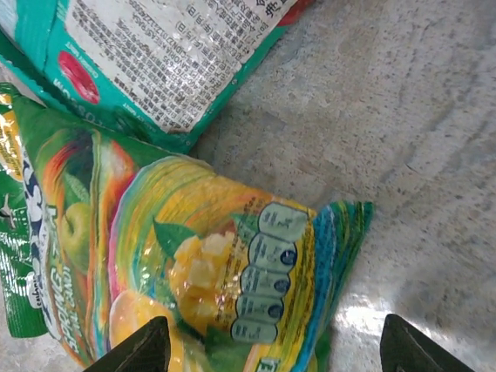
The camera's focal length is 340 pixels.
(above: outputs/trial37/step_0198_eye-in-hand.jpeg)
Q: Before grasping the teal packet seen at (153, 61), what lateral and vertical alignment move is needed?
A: 3.5 cm left and 6.9 cm up to line up with the teal packet seen at (153, 61).
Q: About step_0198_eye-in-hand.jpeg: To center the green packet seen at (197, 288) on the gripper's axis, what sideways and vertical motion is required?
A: Shift it 2.0 cm left and 1.7 cm up.
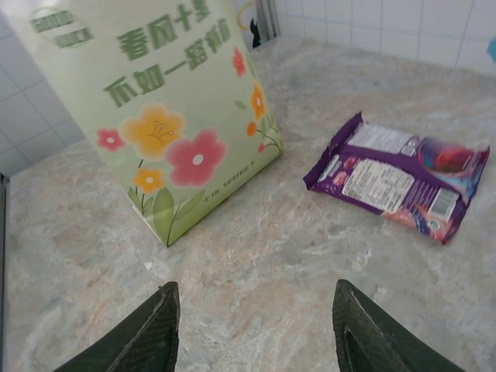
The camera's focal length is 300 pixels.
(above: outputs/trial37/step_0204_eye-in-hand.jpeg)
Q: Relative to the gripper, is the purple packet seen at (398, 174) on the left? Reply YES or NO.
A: NO
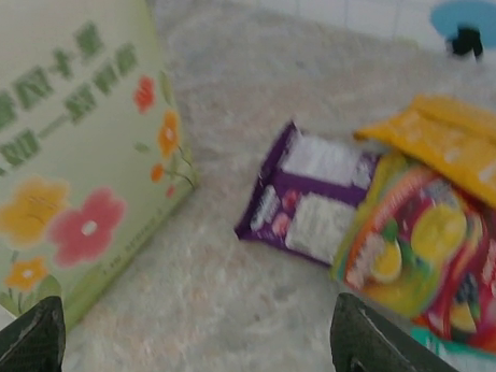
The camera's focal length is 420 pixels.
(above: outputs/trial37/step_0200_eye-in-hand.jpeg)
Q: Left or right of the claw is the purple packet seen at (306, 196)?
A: From what I can see, right.
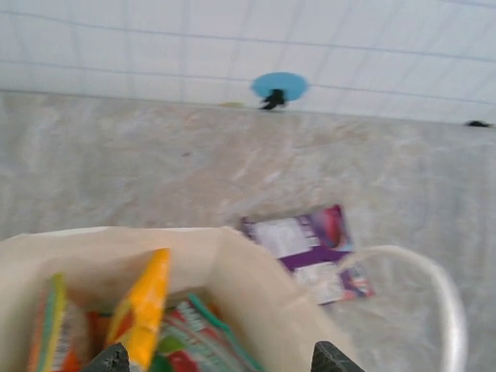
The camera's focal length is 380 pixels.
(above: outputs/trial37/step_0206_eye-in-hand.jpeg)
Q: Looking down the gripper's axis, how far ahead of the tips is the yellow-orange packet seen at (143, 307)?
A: 12.9 cm.
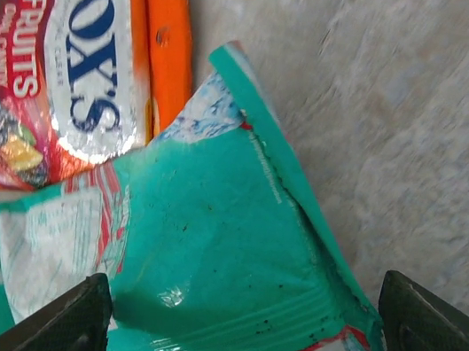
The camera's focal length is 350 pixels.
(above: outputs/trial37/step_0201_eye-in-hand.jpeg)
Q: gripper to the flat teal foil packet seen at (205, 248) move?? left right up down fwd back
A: About 1.0 cm left, 1.5 cm up and 0.0 cm back.
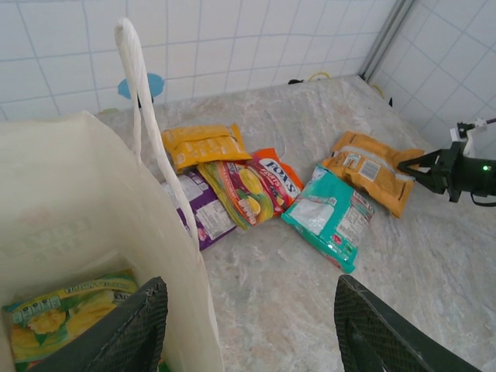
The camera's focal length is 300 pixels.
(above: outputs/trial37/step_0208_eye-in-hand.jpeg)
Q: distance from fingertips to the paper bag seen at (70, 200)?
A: About 23.5 cm from the paper bag seen at (70, 200).
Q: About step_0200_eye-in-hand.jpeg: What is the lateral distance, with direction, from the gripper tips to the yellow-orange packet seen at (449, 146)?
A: Roughly 20.3 cm right.
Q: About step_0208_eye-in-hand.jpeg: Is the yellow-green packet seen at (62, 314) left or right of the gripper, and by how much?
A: Roughly 19.8 cm left.
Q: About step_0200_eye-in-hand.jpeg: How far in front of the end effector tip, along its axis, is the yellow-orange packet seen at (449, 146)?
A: I'd say 24.0 cm.
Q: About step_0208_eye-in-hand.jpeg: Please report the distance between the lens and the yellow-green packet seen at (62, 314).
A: It's roughly 32.1 cm from the lens.
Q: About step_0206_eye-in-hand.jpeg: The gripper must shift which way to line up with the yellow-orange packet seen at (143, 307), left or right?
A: The yellow-orange packet seen at (143, 307)? left.
